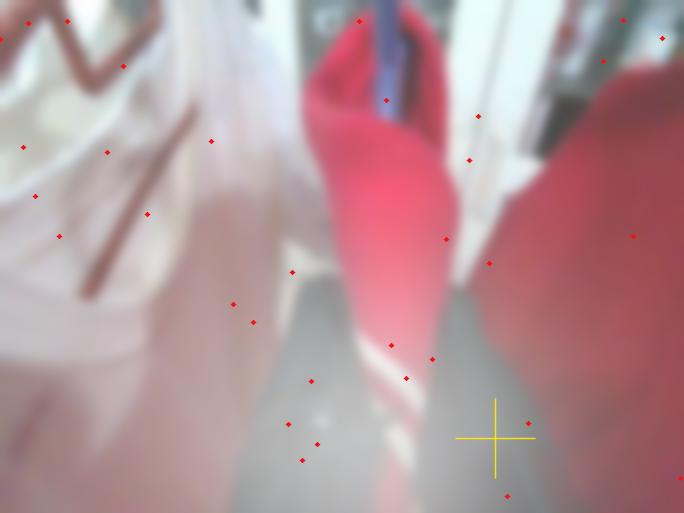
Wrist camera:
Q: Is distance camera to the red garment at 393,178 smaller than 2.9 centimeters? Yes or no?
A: No.
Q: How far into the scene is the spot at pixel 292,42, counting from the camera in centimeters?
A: 68.6 centimeters.
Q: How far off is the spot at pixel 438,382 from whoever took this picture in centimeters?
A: 6.2 centimeters.
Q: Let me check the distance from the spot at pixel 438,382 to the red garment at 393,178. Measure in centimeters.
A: 2.9 centimeters.
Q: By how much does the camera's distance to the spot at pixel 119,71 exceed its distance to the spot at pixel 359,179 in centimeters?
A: 14.0 centimeters.
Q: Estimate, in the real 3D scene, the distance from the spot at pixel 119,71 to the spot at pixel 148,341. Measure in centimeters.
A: 14.1 centimeters.
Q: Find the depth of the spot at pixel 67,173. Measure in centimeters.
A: 18.9 centimeters.
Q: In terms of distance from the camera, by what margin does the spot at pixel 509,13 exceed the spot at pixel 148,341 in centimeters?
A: 28.7 centimeters.
